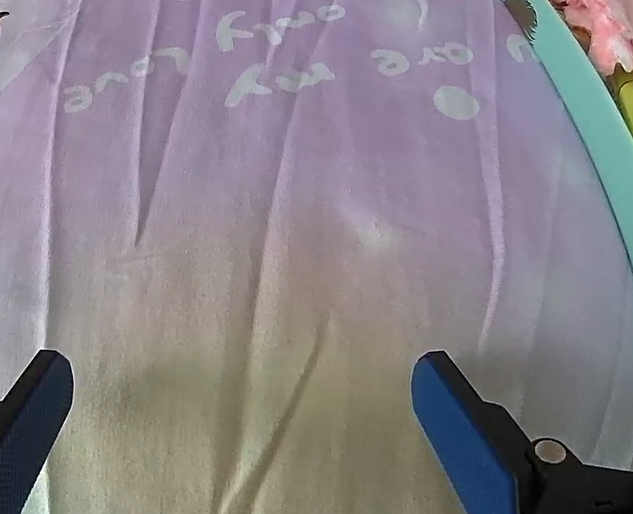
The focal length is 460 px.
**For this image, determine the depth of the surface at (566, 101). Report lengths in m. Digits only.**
0.172

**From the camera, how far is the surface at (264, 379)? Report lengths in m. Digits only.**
0.123

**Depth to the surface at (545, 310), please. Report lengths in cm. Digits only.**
13.7

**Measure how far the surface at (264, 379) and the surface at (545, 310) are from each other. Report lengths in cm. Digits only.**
9.1

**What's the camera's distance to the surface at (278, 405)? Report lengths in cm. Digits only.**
12.0

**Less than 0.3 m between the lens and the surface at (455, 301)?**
Yes.

